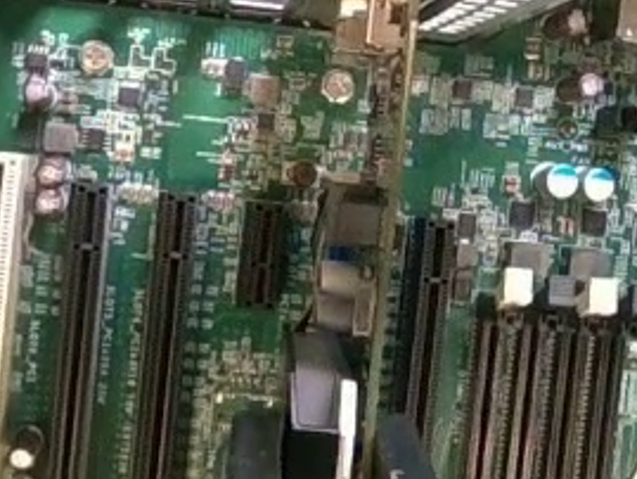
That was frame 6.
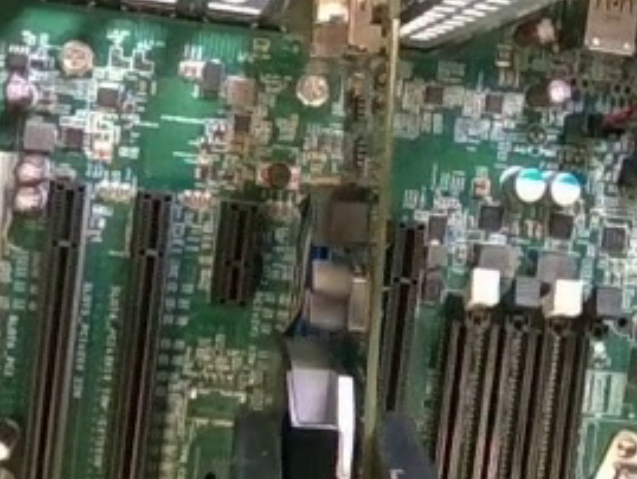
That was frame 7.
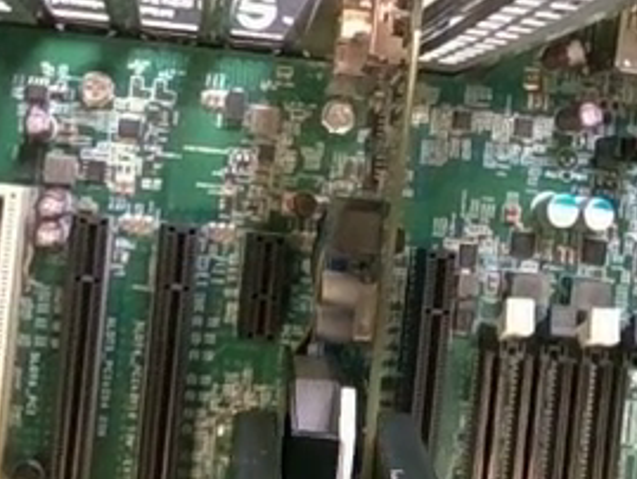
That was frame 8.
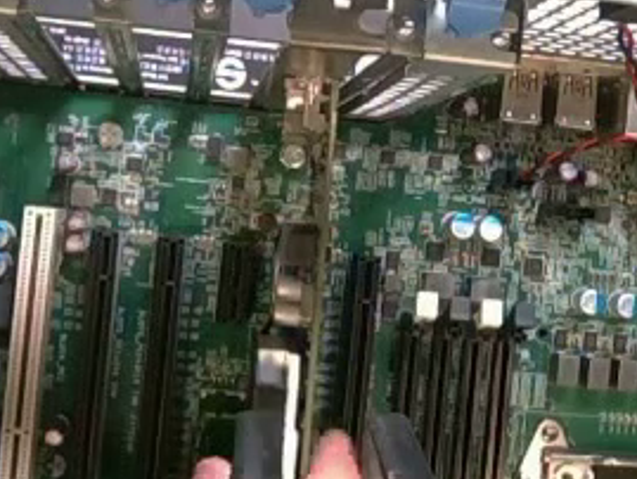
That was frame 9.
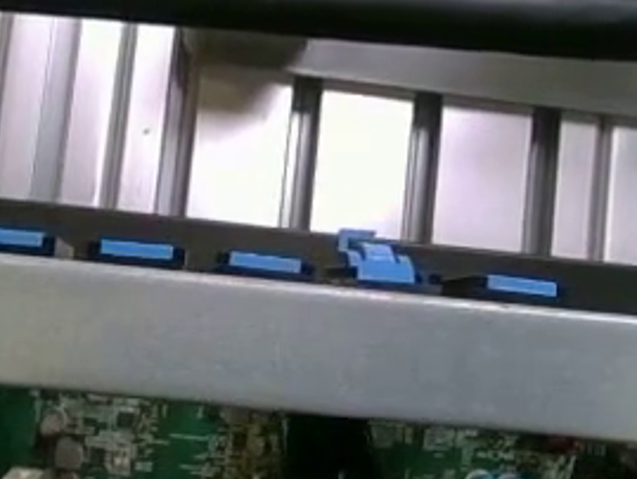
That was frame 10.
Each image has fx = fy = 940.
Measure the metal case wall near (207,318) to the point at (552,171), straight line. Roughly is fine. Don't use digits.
twenty-one centimetres
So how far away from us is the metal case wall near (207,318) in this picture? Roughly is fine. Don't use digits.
twelve centimetres
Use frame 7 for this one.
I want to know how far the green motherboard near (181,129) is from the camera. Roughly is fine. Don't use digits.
twenty-three centimetres
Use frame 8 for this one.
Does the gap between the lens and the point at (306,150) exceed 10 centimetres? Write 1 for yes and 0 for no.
1
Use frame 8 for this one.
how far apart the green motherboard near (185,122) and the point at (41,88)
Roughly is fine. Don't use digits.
four centimetres
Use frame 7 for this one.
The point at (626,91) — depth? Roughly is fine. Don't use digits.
twenty-four centimetres
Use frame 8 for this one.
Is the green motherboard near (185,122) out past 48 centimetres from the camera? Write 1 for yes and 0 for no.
0
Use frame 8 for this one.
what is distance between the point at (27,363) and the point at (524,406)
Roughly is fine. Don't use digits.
twelve centimetres
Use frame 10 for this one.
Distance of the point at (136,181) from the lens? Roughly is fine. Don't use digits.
twenty-nine centimetres
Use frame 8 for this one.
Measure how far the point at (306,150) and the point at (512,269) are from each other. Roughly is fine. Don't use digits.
six centimetres
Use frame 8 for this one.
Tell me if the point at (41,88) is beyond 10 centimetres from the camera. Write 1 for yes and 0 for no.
1
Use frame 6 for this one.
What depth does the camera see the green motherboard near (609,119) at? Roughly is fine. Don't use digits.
twenty-four centimetres
